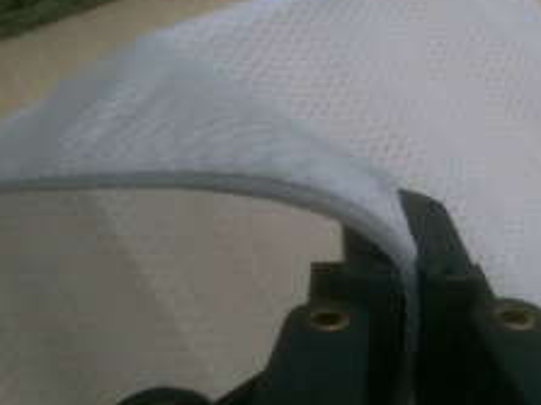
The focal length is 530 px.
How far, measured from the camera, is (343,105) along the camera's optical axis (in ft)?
0.943

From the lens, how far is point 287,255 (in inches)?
9.70

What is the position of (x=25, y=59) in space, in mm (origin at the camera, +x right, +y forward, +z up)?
(-119, 275, 71)

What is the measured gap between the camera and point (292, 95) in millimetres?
286

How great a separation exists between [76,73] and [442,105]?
197 mm

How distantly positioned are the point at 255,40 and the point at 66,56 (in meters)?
0.097

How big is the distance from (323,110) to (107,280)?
0.138 meters

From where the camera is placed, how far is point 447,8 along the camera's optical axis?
33.5 centimetres

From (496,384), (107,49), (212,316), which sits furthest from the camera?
(107,49)

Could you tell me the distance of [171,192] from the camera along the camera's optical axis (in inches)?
9.94

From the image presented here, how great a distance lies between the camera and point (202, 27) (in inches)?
11.66

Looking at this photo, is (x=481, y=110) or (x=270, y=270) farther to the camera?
(x=481, y=110)

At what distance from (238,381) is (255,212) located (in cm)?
7.7

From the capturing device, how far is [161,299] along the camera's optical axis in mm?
231

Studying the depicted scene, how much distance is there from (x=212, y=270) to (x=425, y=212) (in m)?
0.154

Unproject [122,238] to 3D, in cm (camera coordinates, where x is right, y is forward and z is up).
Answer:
(-6.3, 24.0, -1.6)

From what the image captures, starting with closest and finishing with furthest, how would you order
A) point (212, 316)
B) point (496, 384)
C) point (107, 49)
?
point (496, 384)
point (212, 316)
point (107, 49)

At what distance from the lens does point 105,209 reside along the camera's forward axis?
24.5cm

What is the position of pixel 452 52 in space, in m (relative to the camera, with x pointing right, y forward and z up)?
(0.115, 0.319, 0.095)

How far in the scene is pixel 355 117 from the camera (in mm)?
286

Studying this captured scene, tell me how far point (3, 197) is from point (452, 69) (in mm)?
250

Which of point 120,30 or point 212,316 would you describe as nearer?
point 212,316
